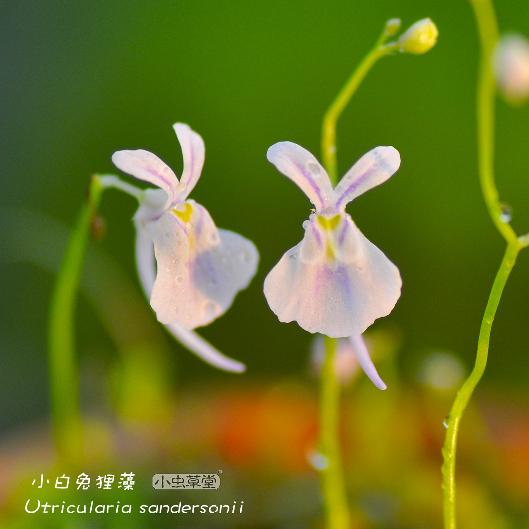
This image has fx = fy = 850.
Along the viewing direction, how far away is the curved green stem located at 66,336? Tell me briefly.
Roughly 0.057 metres from the viewpoint.

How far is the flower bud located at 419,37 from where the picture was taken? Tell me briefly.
About 0.047 metres from the camera.

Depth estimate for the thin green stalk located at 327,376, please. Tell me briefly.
Close to 0.053 metres.

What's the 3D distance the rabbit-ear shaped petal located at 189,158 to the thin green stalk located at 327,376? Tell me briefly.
~0.017 metres

